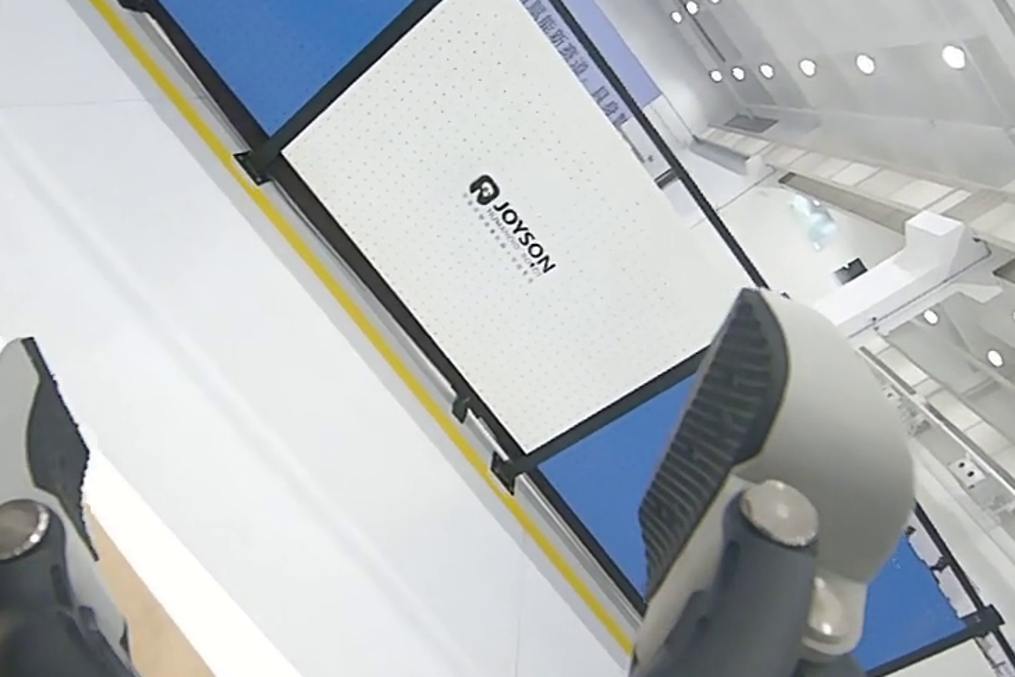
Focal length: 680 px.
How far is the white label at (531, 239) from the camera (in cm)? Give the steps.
Physical span ≈ 139.5 cm
Edges: (385, 56), (644, 380)
Span in pixels = √((644 - 385)² + (380 - 56)²) = 415 px
Distance from the camera = focal length · physical span / span in pixels = 680 · 139.5 / 415 = 228.6 cm
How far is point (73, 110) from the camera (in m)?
1.754
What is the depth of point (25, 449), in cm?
9.6
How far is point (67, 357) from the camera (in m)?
1.292
